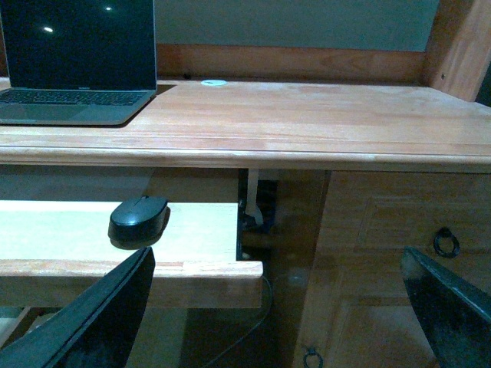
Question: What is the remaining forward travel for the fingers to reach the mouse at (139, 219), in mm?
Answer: 202 mm

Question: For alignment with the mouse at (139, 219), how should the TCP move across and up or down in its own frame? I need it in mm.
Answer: left: 128 mm / down: 133 mm

